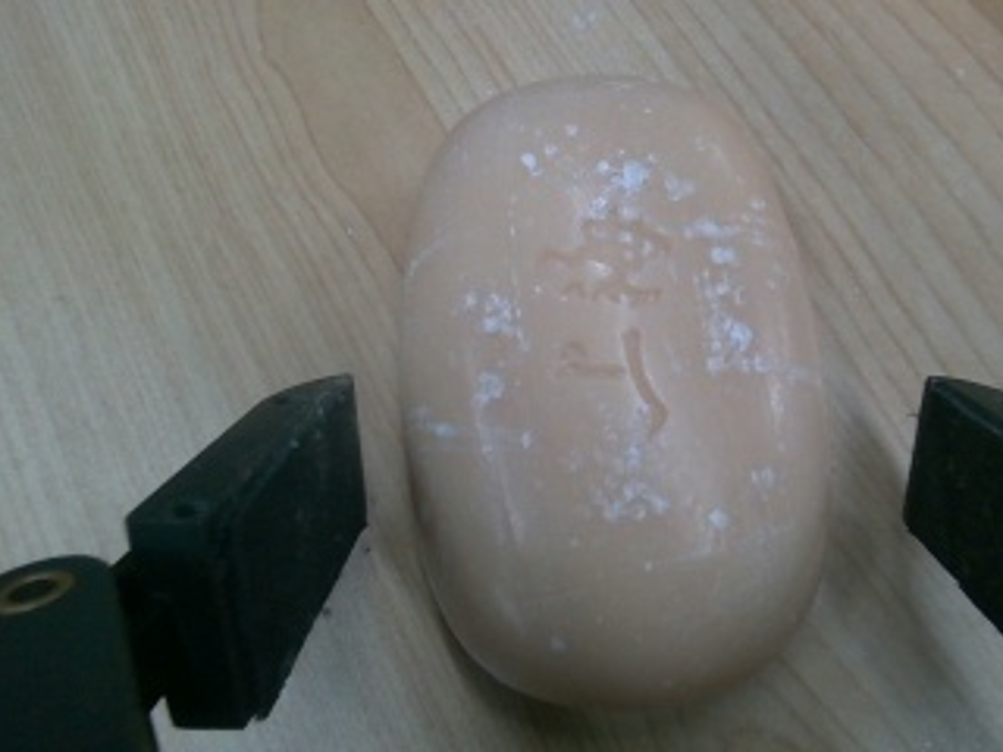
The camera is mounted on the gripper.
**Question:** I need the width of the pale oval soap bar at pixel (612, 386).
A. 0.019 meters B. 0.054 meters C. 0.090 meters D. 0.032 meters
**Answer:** B

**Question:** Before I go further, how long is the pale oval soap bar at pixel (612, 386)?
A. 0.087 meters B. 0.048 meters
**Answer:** A

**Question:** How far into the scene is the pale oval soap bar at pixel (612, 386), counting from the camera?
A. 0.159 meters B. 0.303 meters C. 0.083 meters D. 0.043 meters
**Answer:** C

